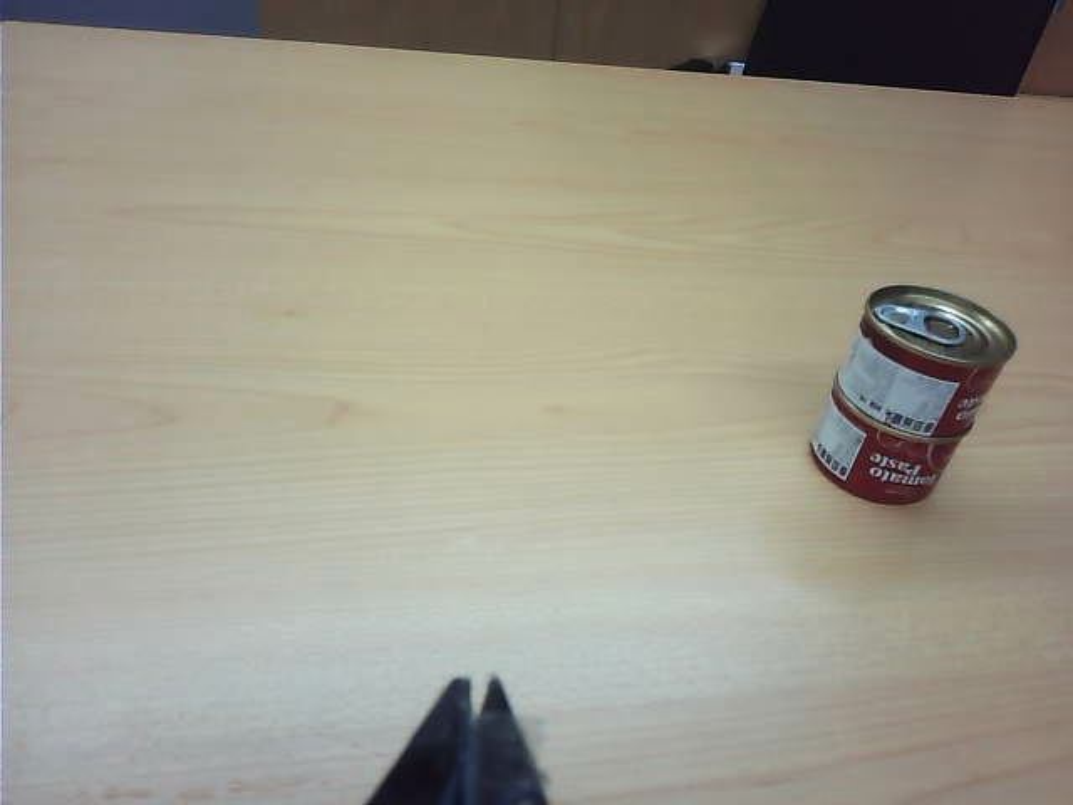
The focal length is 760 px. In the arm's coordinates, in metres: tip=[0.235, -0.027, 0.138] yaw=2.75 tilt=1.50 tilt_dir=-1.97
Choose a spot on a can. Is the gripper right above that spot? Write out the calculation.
Can: pixel (929, 353)
Where the gripper would land: below the image
Gap right in the image ≈ 0.151 m
Gap up in the image ≈ 0.188 m
Image right, in the arm's axes = (cos(yaw), sin(yaw)) = (cos(2.75), sin(2.75)) = (-0.924, 0.382)
Image up, in the arm's axes = (-sin(yaw), cos(yaw)) = (-0.382, -0.924)
Move = gap right × image right + gap up × image up = 0.151 × (-0.924, 0.382) + 0.188 × (-0.382, -0.924) = (-0.211, -0.116) m
New position = tip + move = (0.235, -0.027) + (-0.211, -0.116) = (0.024, -0.143) m
Length of the move = √((-0.211)² + (-0.116)²) = 0.241 m
Lined up (within 0.02 m)? 0.241 ≥ 0.02, so no
